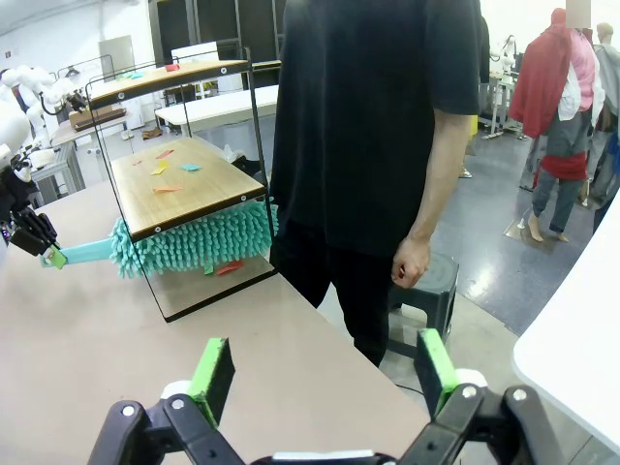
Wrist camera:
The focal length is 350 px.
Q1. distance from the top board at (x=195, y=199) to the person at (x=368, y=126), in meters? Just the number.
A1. 0.30

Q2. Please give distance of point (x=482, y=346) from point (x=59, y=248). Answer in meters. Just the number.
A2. 1.59

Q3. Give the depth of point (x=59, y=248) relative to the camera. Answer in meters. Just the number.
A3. 0.47

